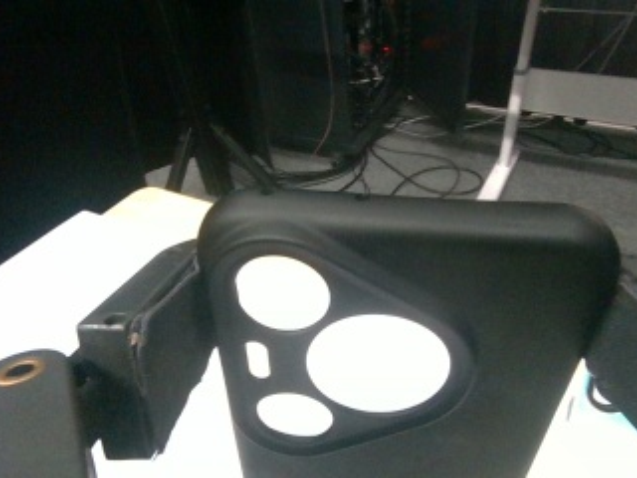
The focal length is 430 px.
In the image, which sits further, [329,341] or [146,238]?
[146,238]

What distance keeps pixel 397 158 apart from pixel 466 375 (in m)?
1.78

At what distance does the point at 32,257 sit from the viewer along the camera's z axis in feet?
1.71

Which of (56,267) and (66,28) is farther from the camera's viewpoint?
(66,28)

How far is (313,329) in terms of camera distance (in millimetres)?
84

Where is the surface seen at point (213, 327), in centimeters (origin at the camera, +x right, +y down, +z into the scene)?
(-2.1, 1.8, 9.1)

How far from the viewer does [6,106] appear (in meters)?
1.11

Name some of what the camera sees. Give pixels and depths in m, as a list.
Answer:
- black phone case [405, 349]: 0.083 m

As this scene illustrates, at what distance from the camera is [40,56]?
114.3 cm

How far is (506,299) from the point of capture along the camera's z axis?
0.08m

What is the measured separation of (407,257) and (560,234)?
0.03 meters

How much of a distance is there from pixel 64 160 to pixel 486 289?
143.7 cm

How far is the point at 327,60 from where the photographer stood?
138.8cm

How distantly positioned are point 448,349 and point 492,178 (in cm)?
163.9

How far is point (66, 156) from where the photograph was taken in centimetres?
127.8

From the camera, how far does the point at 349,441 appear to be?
0.313 feet

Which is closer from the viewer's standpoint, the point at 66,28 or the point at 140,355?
the point at 140,355

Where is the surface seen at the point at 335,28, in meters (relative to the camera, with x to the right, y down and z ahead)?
(0.054, -0.645, 1.322)
